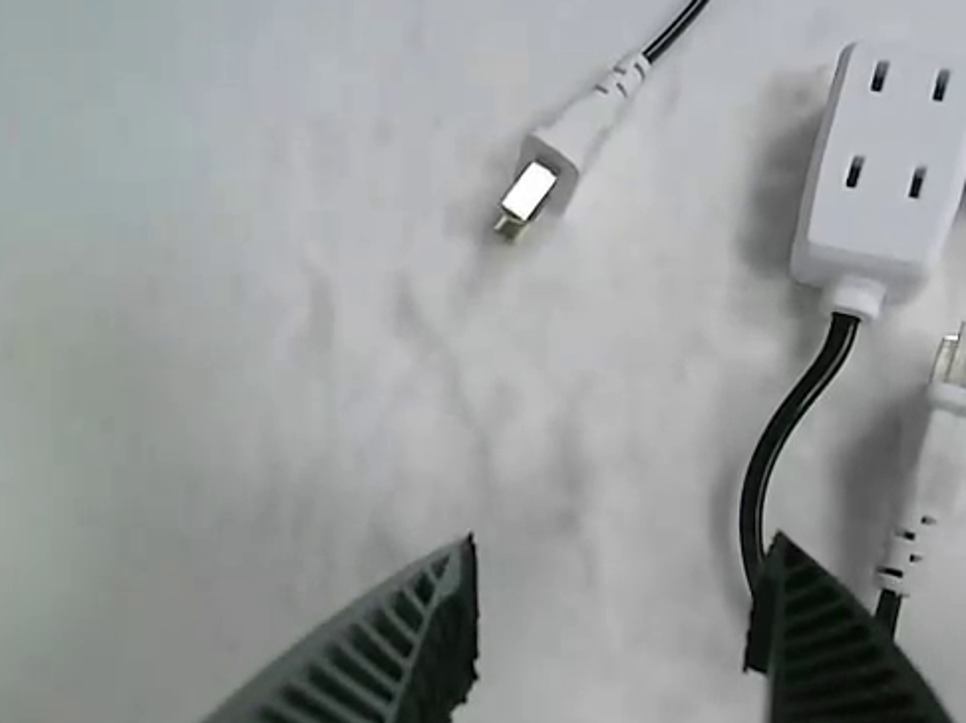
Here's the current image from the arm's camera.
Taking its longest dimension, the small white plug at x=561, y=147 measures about 0.039 m.
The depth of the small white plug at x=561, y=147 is 0.165 m.
